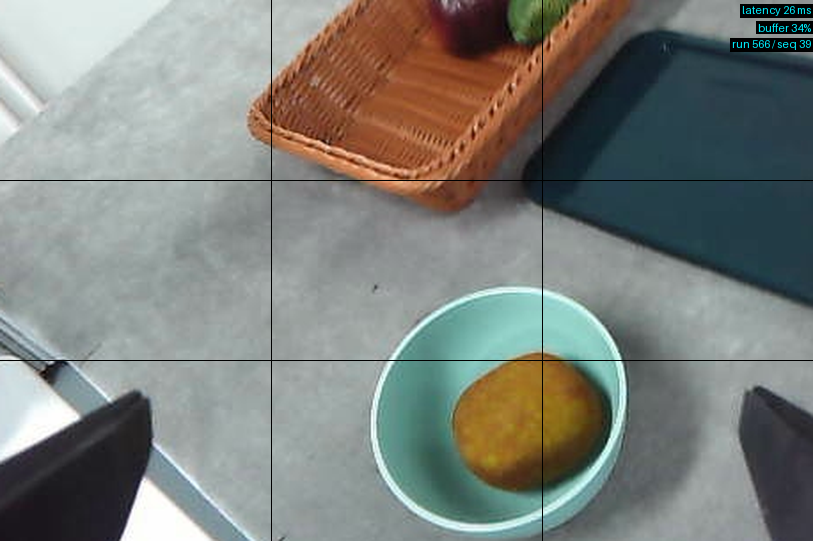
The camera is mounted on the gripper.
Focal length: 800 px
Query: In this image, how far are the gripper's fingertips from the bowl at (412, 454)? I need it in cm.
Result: approximately 27.4 cm
